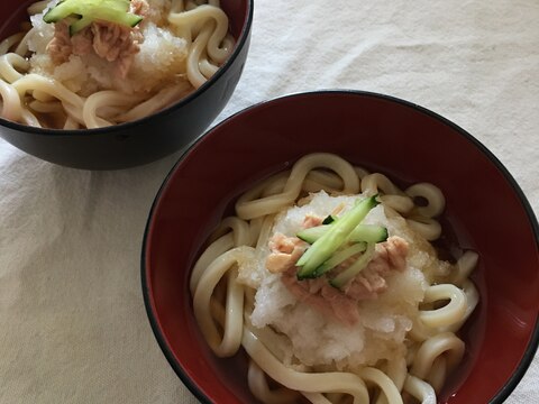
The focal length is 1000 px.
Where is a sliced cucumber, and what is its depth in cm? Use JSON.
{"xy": [354, 235], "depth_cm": 37.7}
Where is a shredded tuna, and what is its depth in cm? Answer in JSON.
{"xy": [354, 287], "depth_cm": 37.4}
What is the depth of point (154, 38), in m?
0.46
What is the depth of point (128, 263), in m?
0.44
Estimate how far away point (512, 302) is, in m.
0.39
